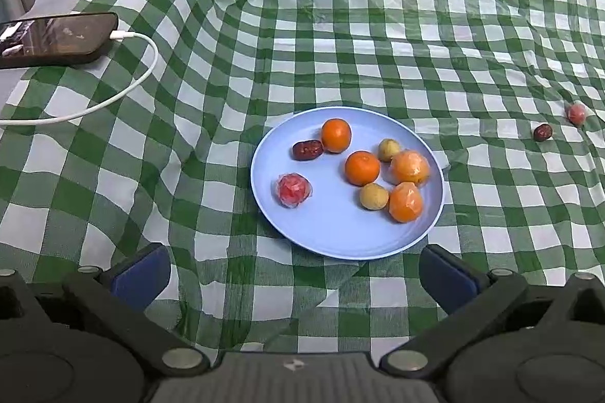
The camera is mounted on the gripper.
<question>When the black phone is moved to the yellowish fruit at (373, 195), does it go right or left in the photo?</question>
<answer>right</answer>
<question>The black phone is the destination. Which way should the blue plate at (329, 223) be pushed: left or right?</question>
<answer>left</answer>
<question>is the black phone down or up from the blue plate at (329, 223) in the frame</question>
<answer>up</answer>
